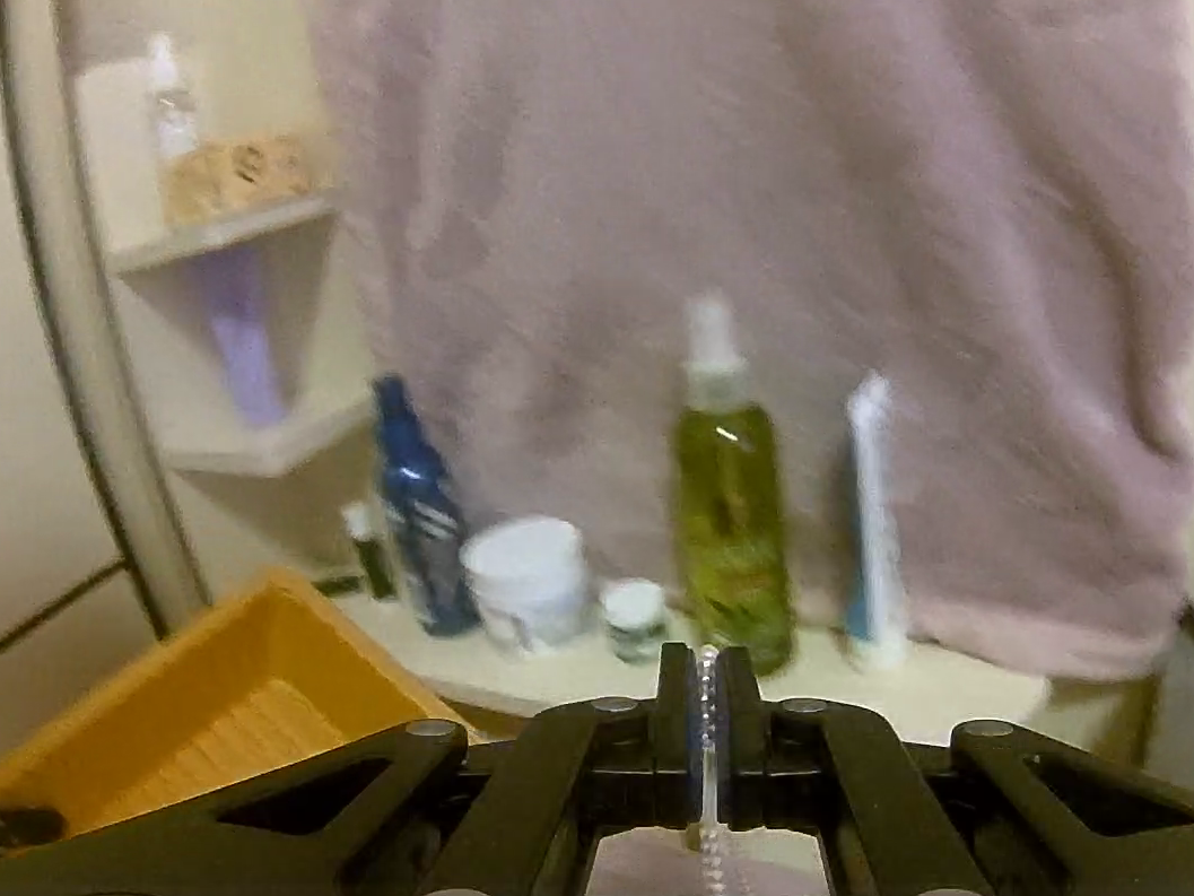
1. Which is nearer the left edge of the frame, the white jar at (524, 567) or the green olive bottle at (725, 450)?
[1] the green olive bottle [2] the white jar
[2] the white jar
2. If a visual-servo error is the white jar's pixel position minus the green olive bottle at (725, 450)'s, does the x part of that error point left or right?
[1] right [2] left
[2] left
